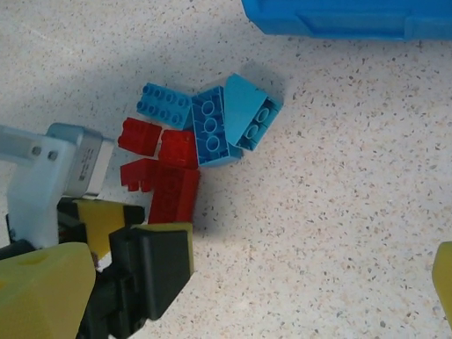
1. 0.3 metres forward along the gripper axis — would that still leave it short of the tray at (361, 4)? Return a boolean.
false
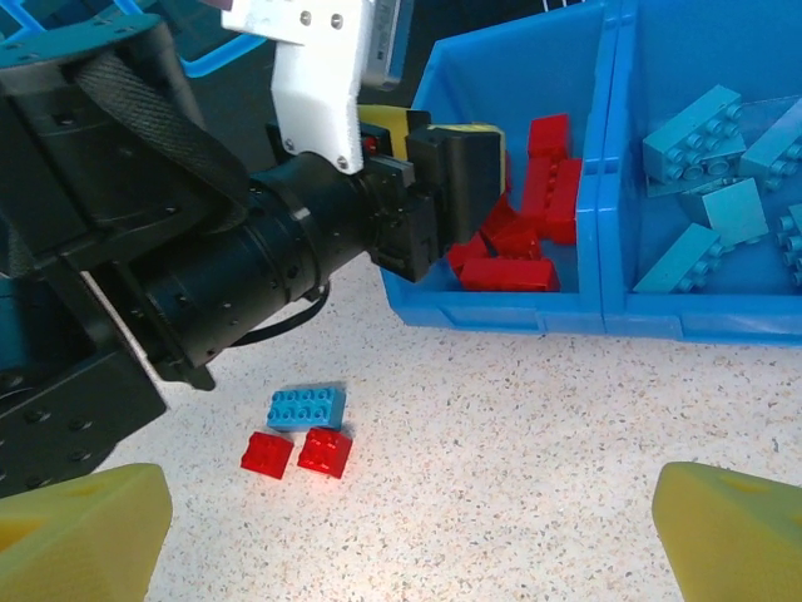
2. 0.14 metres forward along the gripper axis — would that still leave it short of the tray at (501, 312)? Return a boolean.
true
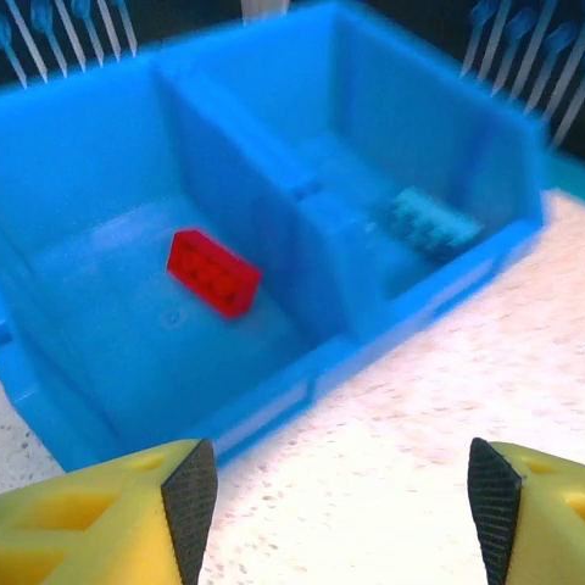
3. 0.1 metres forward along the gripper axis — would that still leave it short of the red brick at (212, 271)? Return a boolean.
true
